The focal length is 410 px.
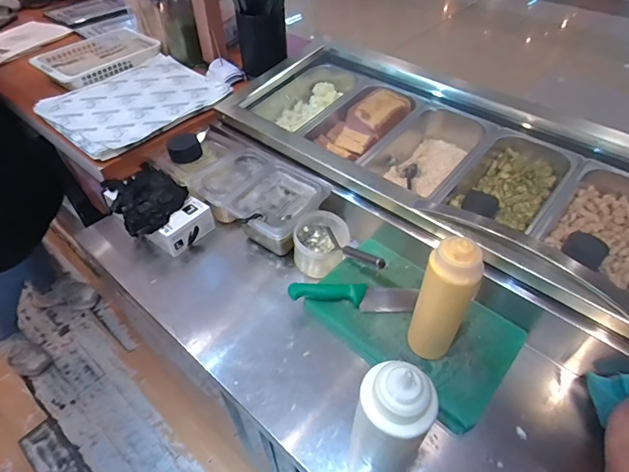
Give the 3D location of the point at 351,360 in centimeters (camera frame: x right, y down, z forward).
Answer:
(6.2, 20.7, 68.0)

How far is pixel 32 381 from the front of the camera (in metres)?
1.50

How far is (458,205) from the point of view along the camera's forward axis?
803 mm

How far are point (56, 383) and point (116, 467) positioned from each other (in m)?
0.43

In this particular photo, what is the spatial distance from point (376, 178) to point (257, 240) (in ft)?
0.91

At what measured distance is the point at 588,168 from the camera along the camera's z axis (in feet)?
2.64

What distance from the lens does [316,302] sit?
0.71 meters

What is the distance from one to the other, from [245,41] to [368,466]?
1.02 m

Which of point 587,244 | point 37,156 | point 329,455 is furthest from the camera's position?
point 37,156

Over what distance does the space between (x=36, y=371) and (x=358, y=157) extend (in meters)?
1.44

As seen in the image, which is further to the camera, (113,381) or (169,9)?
(113,381)

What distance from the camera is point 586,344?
2.020 feet

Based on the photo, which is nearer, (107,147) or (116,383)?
(107,147)

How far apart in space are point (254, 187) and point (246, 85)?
43.5 cm

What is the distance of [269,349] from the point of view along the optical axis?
2.254ft

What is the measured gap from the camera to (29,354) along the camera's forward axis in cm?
146.2

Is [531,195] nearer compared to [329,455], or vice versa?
[329,455]

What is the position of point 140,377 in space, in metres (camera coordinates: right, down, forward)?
(-0.640, 0.517, 1.495)

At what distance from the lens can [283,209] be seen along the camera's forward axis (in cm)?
80.4

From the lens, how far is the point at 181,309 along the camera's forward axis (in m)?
0.76

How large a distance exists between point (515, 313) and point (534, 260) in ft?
0.39

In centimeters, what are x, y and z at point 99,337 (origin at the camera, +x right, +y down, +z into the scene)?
(-86.1, 40.7, 163.1)

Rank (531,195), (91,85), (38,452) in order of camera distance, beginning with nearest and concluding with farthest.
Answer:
(531,195) < (91,85) < (38,452)
